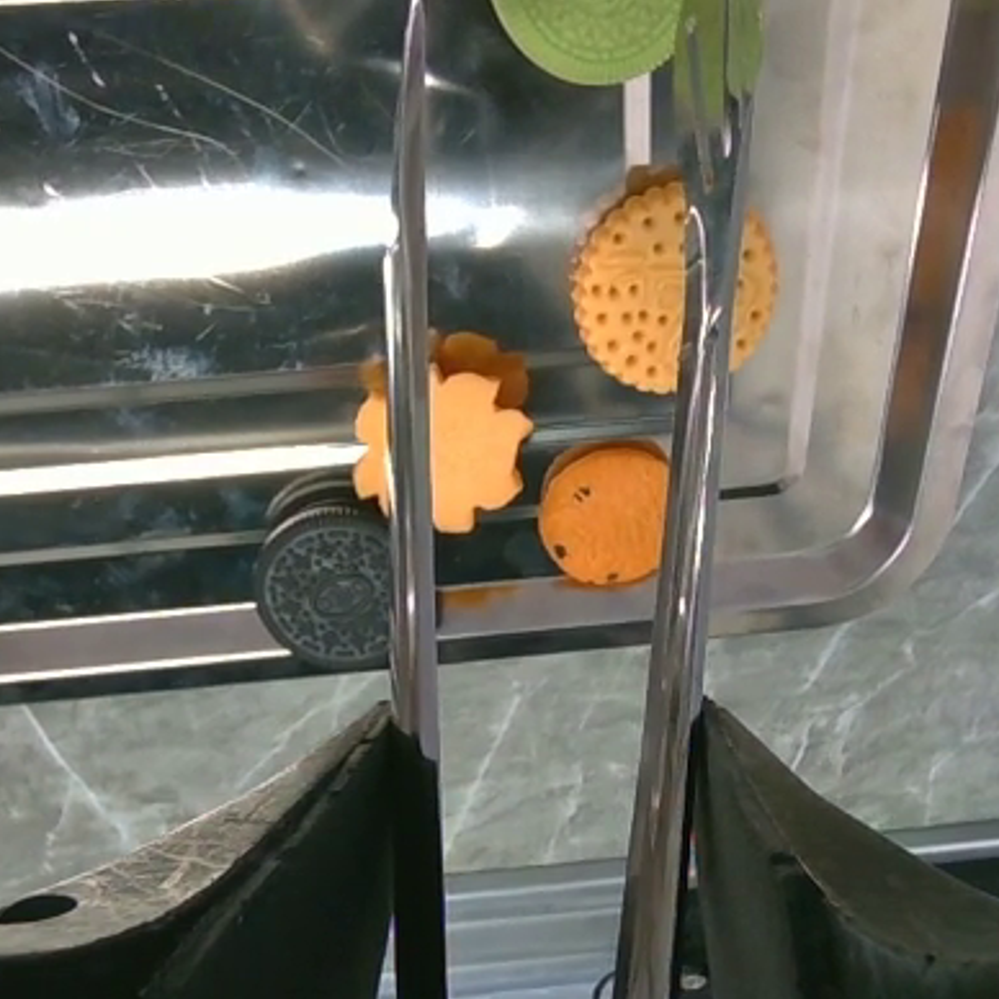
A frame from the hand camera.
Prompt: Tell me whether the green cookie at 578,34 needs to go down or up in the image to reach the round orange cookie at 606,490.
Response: Down

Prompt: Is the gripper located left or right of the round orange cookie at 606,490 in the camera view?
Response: Left

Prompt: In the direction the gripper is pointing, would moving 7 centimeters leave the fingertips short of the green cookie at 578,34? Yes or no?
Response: Yes

